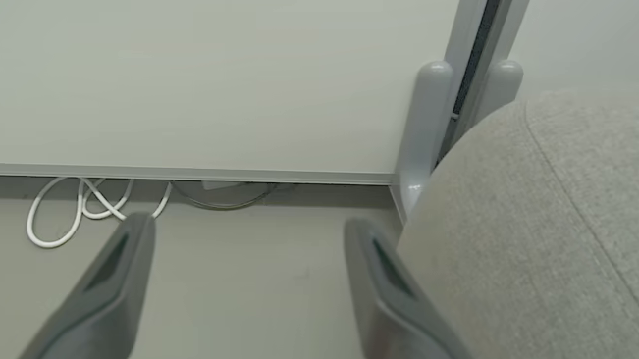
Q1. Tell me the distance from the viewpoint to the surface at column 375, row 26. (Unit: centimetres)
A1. The camera is 53.8 cm from the surface at column 375, row 26.

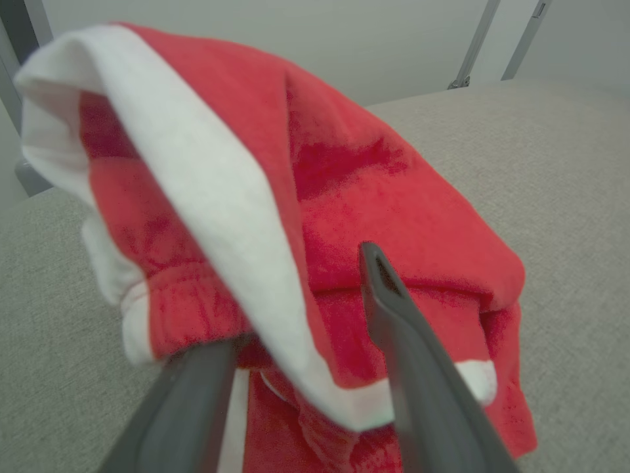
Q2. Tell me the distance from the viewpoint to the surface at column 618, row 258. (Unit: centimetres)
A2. The camera is 23.7 cm from the surface at column 618, row 258.

